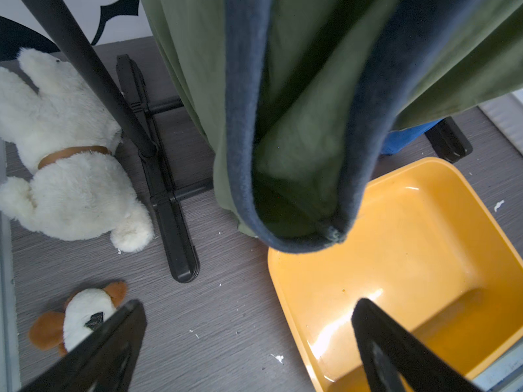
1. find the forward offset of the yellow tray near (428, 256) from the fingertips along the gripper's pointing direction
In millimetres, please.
225mm more.
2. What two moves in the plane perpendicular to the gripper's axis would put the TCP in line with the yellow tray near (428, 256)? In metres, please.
It's 0.313m right and 0.180m down.
